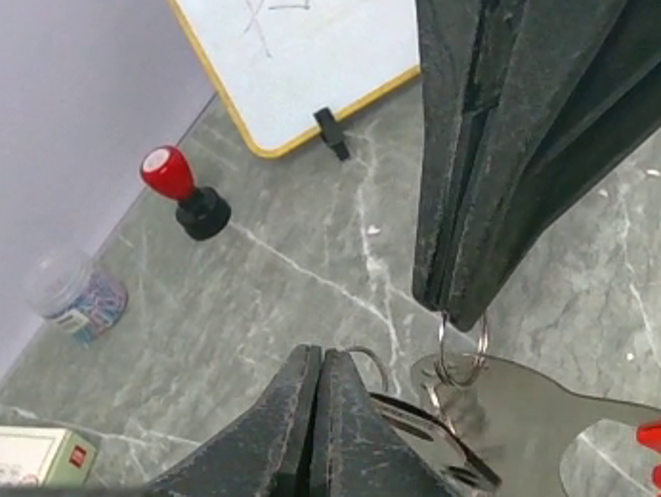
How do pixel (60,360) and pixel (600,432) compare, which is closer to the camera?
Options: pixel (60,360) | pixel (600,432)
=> pixel (600,432)
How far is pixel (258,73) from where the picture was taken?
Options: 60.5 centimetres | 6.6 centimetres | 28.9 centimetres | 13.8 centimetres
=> 60.5 centimetres
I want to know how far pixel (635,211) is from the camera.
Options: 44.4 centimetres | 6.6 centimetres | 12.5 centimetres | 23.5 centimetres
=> 44.4 centimetres
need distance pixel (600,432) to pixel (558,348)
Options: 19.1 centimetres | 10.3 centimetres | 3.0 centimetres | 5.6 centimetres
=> 5.6 centimetres
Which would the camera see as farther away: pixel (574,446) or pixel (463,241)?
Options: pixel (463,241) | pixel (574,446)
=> pixel (574,446)
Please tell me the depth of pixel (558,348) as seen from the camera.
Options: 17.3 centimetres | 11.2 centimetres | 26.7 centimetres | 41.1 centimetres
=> 41.1 centimetres
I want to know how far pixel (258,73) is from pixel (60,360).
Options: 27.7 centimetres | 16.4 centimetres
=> 27.7 centimetres
